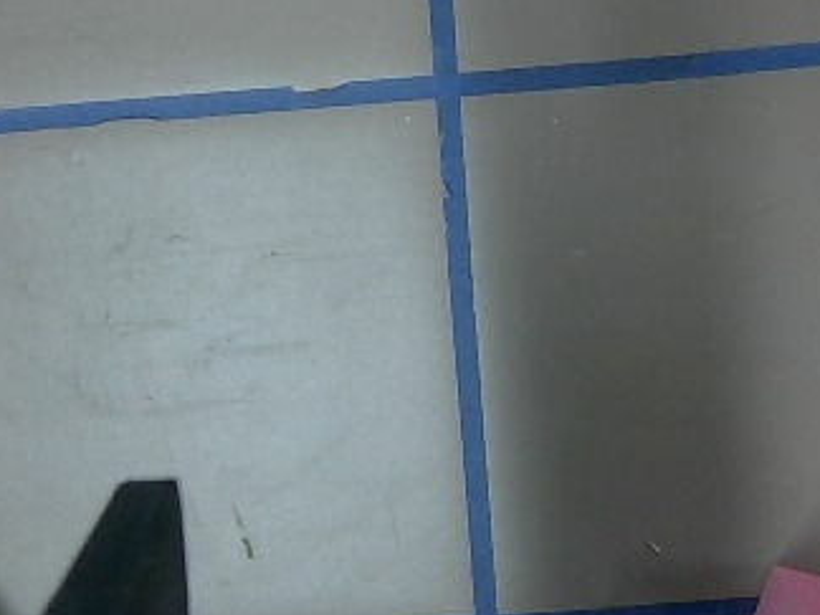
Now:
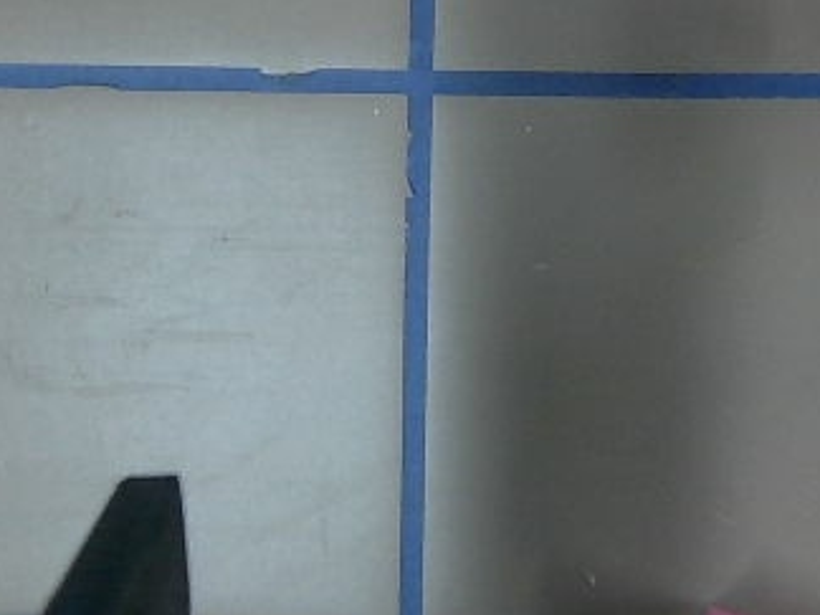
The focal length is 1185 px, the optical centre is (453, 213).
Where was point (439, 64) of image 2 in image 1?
[463, 67]
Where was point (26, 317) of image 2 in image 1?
[90, 347]
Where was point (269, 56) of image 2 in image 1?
[300, 75]
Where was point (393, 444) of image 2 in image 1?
[453, 436]
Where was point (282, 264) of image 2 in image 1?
[330, 273]
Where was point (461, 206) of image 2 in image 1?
[498, 201]
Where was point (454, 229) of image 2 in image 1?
[492, 223]
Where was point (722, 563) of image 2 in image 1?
[781, 521]
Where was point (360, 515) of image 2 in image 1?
[427, 507]
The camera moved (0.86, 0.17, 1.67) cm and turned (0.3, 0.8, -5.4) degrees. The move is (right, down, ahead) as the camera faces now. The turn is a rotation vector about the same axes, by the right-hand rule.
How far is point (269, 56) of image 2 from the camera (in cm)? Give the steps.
In image 1: (300, 75)
Lens distortion: small
With the camera's turn undone = (300, 75) rotated by (-0.3, -0.8, 5.4) degrees = (297, 66)
Parallax in x = 297 - 269 = 28 px
Pixels from centre = 297 - 453 = -156 px
Depth = (focal length * move right - pixels from centre * move ahead) / parallax = (1185 * 0.86 - (-156) * 1.67) / 28 = (1019.1 - (-260.52)) / 28 = 1279.62 / 28 = 45.7 cm
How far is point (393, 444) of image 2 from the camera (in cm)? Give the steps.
In image 1: (453, 436)
Lens distortion: small
With the camera's turn undone = (453, 436) rotated by (-0.3, -0.8, 5.4) degrees = (415, 441)
Parallax in x = 415 - 393 = 22 px
Pixels from centre = 415 - 453 = -38 px
Depth = (focal length * move right - pixels from centre * move ahead) / parallax = (1185 * 0.86 - (-38) * 1.67) / 22 = (1019.1 - (-63.46)) / 22 = 1082.56 / 22 = 49.2 cm
